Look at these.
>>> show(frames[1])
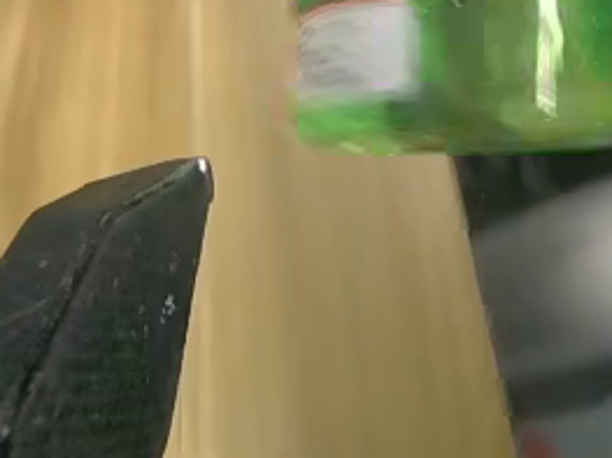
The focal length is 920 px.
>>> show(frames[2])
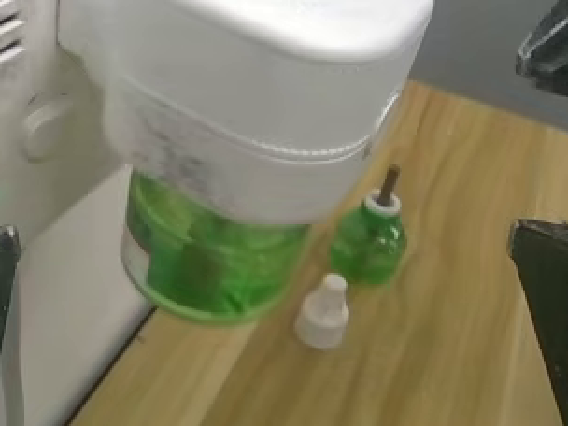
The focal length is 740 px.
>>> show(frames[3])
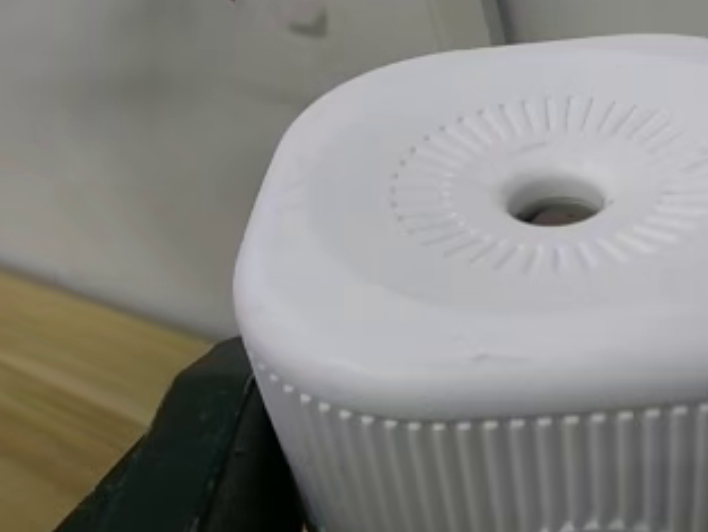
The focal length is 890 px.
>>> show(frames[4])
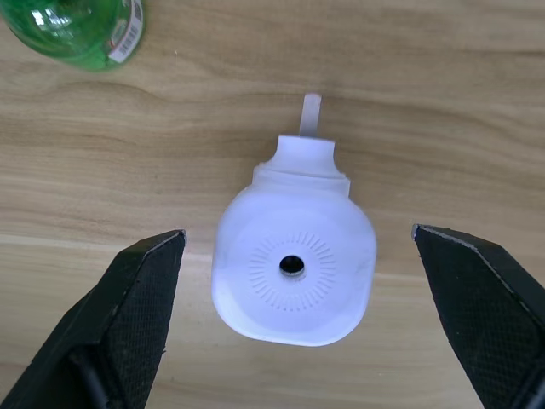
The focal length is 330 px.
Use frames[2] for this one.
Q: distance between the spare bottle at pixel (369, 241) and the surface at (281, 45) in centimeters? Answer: 33.8 centimeters
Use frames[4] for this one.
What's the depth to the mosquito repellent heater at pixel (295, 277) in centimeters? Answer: 9.7 centimeters
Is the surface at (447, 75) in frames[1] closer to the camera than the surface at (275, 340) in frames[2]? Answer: yes
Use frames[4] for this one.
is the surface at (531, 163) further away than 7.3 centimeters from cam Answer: yes
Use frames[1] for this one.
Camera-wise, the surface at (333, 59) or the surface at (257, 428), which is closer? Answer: the surface at (333, 59)
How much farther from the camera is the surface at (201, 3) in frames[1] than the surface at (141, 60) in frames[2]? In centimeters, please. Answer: 21.6 centimeters
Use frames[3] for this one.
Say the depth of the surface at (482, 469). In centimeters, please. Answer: 6.3 centimeters
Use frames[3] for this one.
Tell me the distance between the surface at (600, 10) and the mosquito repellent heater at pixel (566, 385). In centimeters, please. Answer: 17.3 centimeters
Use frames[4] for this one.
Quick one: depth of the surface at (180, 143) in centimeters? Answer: 15.2 centimeters
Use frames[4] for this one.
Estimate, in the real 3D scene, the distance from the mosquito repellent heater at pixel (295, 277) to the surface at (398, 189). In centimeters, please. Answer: 7.9 centimeters
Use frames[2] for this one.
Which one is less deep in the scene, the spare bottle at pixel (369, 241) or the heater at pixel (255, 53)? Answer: the heater
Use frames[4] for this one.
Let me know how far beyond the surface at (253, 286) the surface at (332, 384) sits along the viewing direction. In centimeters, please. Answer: 7.8 centimeters
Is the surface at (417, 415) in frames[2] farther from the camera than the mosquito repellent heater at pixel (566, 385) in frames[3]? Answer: yes
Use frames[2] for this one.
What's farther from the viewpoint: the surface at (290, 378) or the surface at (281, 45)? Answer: the surface at (290, 378)
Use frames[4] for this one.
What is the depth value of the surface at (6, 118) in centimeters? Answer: 14.9 centimeters
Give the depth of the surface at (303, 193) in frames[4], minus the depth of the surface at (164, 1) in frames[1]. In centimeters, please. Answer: -24.9 centimeters
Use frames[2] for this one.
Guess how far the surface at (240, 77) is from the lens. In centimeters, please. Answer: 12.5 centimeters
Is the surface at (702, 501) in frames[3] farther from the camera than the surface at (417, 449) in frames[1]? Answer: no
